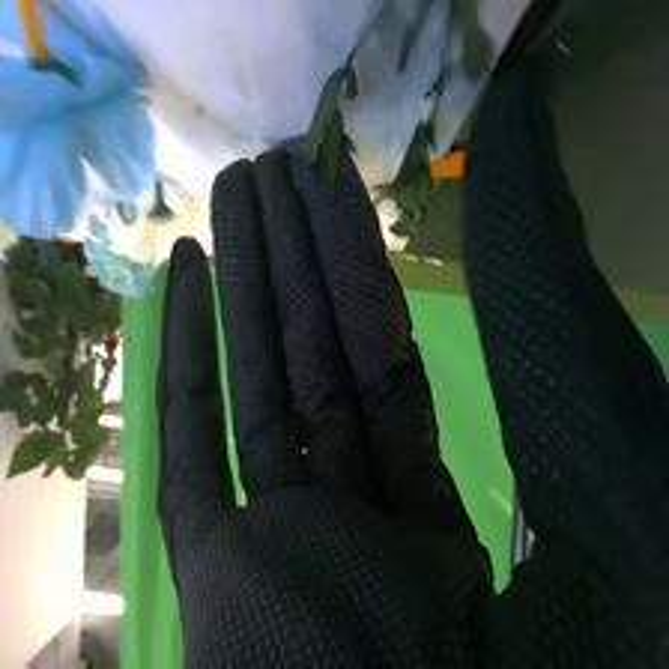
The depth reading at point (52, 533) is 2.80 m.
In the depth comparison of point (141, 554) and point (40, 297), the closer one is point (141, 554).
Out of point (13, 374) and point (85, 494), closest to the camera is point (13, 374).
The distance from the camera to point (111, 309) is 2.67 m.
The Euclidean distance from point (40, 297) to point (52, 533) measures 1.17 m.
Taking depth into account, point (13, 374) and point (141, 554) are 1.94 m apart.
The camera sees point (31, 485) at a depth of 2.55 m.
